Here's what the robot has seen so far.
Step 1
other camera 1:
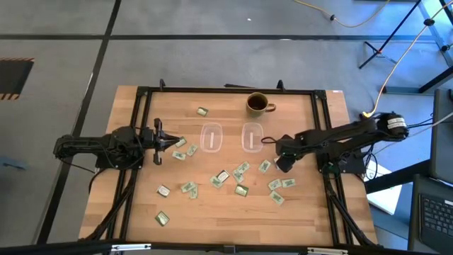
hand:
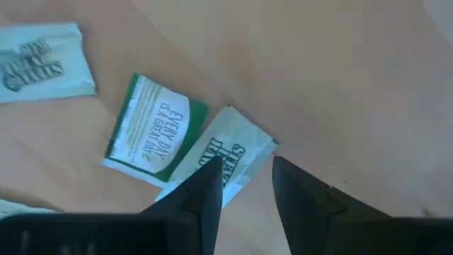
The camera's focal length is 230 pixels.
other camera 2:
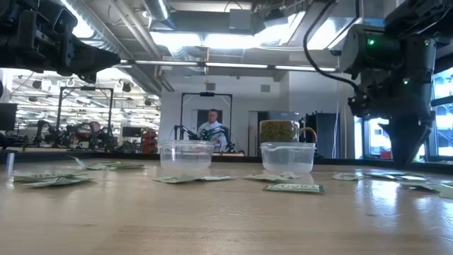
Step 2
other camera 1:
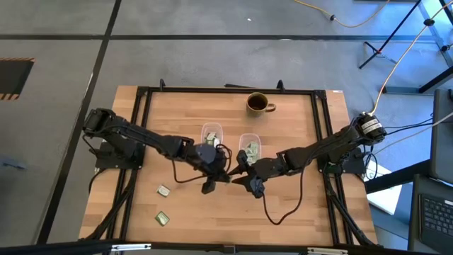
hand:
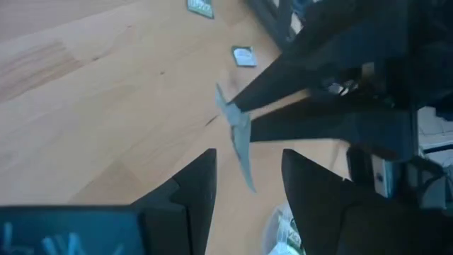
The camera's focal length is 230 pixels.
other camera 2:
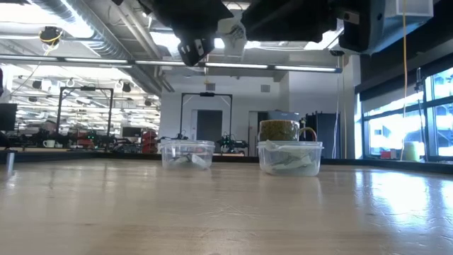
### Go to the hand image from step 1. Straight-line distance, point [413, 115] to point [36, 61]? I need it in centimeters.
19.2 centimetres

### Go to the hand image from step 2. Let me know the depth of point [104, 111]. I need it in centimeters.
23.3 centimetres

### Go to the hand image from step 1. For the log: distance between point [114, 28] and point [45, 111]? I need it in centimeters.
5.9 centimetres

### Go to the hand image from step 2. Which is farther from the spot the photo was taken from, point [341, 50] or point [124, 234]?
Point [341, 50]

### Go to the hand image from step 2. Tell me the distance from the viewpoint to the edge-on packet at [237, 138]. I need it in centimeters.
11.2 centimetres

